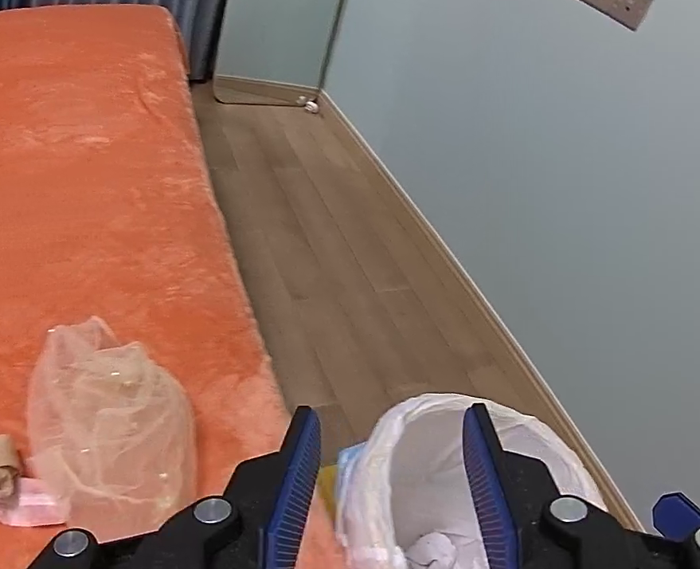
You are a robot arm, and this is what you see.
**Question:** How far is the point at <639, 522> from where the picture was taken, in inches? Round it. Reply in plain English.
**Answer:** Roughly 35 inches from the viewpoint.

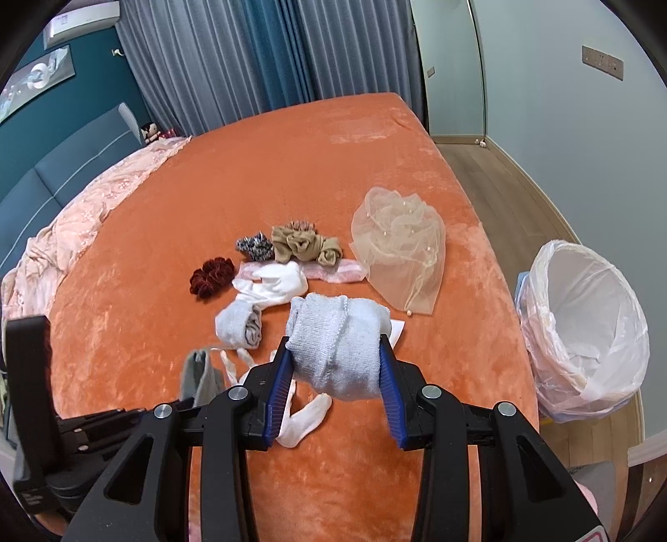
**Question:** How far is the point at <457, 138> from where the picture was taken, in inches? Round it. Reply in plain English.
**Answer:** Roughly 66 inches from the viewpoint.

